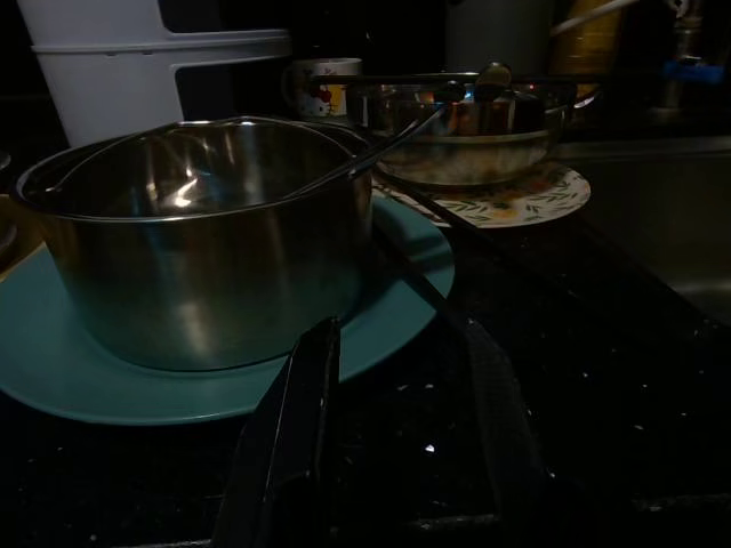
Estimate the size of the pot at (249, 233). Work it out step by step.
True span ~ 12.1 cm
Opposite edges: (63, 280), (370, 204)
Span in pixels = sqrt((370 - 63)**2 + (280 - 204)**2) = 316 px
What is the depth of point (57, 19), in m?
0.37
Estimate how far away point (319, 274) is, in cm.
18.3
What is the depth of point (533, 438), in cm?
7.3
